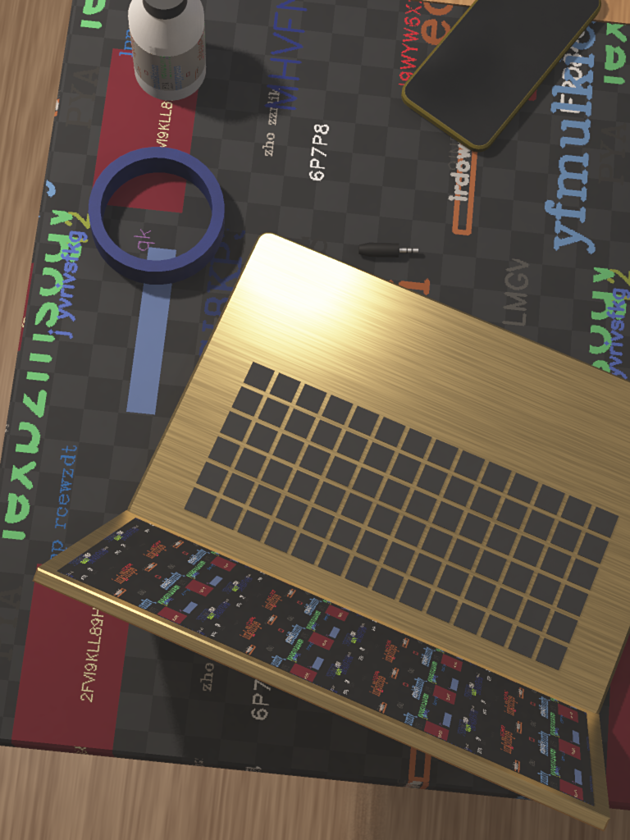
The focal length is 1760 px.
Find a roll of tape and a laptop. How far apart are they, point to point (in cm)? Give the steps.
Roll of tape: pixel (148, 165), depth ≈ 121.9 cm
Laptop: pixel (389, 523), depth ≈ 115.1 cm
Offset in the image plane ≈ 29.4 cm
Depth offset = 121.9 - 115.1 = 6.8 cm
Straight-line distance = √(offset in the image plane² + depth offset²) = √(29.4² + 6.8²) = 30.2 cm
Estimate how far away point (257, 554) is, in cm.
114.3
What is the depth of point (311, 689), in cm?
93.5
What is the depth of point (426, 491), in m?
1.160
